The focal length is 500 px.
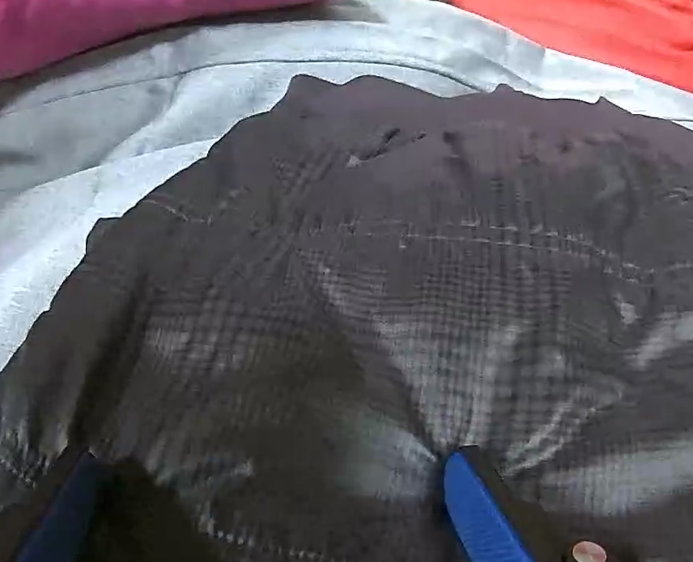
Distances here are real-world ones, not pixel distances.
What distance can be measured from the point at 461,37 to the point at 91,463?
444 mm

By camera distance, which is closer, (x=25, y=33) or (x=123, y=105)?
(x=25, y=33)

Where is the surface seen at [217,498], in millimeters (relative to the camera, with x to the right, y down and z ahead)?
(-27, 48, 100)

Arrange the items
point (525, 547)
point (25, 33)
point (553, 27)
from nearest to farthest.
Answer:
point (525, 547), point (25, 33), point (553, 27)

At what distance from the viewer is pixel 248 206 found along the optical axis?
0.18 metres

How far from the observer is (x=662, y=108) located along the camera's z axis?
43.5 centimetres

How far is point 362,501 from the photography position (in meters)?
0.10

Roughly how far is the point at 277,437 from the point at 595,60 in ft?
1.87

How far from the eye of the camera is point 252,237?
16.4 cm

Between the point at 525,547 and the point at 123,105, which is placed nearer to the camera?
the point at 525,547

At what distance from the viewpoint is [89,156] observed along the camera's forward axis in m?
0.32

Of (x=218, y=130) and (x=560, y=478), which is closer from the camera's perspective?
(x=560, y=478)

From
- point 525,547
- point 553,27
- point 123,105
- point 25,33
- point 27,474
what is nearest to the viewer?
point 525,547

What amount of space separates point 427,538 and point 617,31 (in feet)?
2.04

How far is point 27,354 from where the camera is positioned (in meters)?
0.12

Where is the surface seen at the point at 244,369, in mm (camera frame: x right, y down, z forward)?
(-25, 22, 123)

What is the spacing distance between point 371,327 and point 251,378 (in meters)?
0.04

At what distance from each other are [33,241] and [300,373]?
0.25 meters

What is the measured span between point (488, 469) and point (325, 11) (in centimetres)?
38.1

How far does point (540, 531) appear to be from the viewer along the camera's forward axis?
0.252 feet

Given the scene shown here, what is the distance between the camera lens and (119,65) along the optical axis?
1.072 feet

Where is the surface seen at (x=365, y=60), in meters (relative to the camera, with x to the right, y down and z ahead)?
(0.019, -0.168, 0.356)

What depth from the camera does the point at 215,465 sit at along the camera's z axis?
10.5 cm
